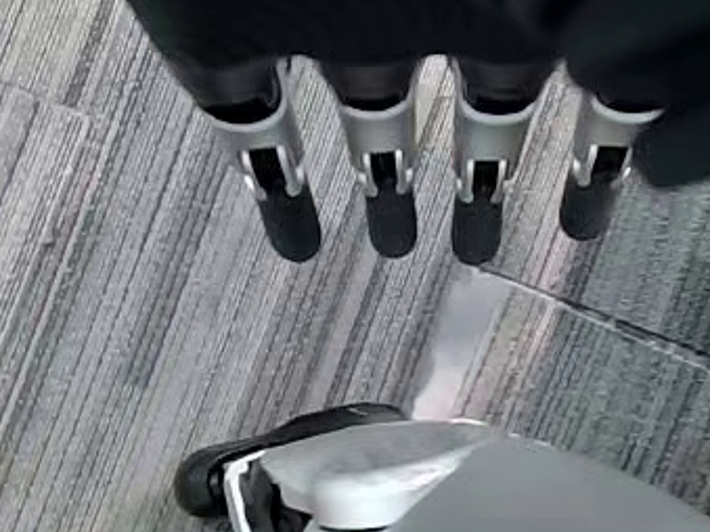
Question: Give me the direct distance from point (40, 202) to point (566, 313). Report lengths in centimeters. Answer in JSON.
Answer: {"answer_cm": 41.2}

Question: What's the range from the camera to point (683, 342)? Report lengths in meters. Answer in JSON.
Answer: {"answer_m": 0.483}

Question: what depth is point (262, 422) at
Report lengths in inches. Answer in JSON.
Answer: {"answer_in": 19.3}

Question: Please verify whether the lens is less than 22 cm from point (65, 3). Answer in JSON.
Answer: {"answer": false}

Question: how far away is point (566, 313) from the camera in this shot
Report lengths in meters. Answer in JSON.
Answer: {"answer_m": 0.485}

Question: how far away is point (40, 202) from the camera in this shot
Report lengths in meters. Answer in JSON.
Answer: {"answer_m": 0.509}

